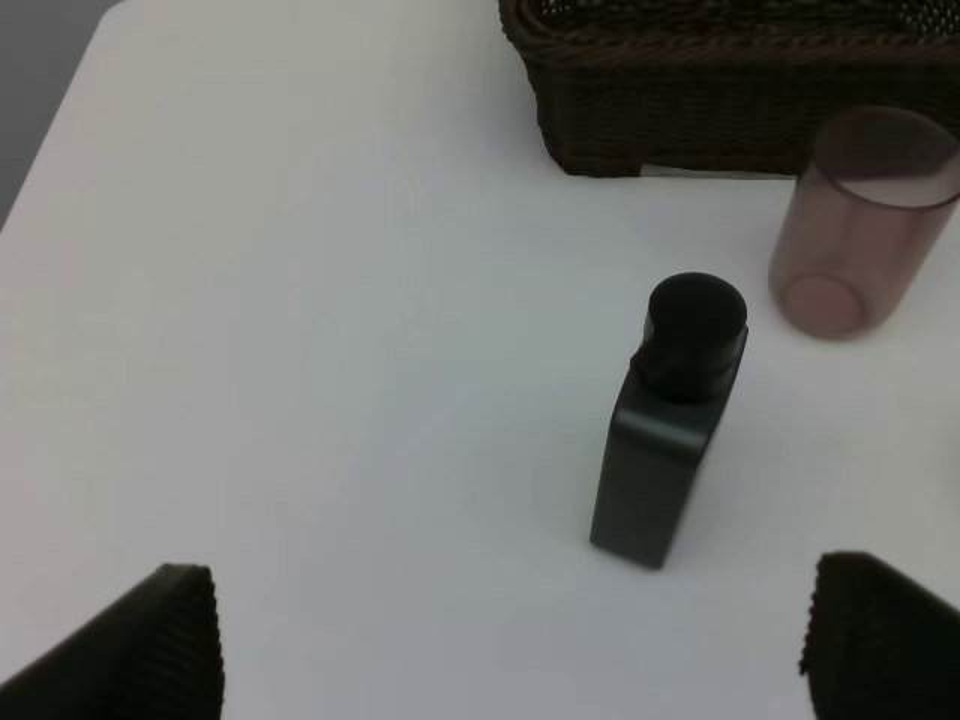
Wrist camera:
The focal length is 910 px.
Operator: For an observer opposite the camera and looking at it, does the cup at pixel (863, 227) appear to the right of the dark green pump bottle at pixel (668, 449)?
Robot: no
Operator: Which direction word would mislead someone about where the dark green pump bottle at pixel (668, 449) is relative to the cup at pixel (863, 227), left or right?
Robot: right
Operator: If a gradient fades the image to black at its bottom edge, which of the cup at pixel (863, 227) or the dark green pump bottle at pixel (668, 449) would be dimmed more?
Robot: the dark green pump bottle
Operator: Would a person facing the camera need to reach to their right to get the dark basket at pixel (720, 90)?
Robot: no
